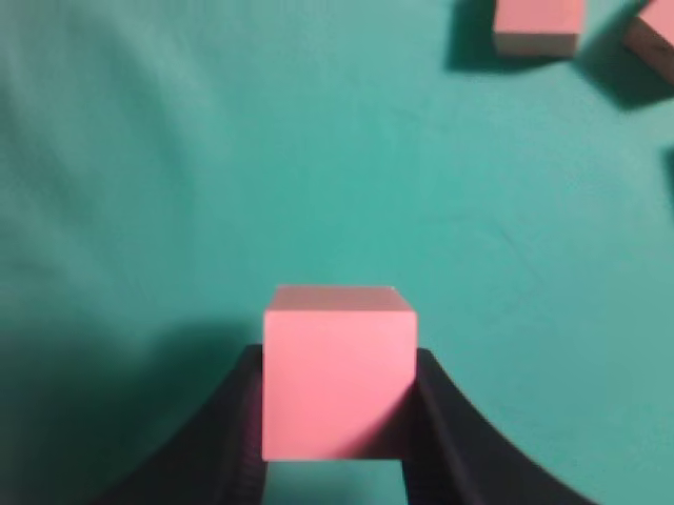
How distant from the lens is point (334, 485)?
0.254 m

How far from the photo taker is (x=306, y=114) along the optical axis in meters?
0.249

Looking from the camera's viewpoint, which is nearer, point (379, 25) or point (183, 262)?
point (379, 25)

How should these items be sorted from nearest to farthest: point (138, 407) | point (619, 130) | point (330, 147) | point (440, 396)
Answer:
1. point (440, 396)
2. point (619, 130)
3. point (330, 147)
4. point (138, 407)

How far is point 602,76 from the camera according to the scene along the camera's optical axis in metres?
0.204

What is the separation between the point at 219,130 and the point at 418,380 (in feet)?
0.661

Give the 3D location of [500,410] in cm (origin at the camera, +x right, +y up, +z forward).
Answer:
(6.9, -7.6, 22.3)

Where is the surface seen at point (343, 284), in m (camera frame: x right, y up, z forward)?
(0.002, -0.024, 0.245)

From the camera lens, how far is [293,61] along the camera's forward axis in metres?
0.251

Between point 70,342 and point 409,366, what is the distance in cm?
27.6

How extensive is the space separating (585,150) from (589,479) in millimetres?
133

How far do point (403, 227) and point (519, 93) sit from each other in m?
0.074

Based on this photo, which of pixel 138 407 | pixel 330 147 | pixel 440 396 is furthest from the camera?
pixel 138 407

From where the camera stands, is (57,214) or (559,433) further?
(57,214)

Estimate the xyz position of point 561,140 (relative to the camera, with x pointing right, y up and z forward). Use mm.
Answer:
(90, 38, 210)

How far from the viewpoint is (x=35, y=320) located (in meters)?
0.323

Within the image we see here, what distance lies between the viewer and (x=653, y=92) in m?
0.198

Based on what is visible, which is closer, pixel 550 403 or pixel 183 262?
pixel 550 403

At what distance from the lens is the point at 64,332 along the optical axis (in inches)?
12.34

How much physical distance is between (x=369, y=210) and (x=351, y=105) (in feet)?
0.163

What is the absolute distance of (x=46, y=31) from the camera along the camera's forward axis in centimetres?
31.0

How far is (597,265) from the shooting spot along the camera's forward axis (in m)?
0.206

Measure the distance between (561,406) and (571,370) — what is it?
0.016m
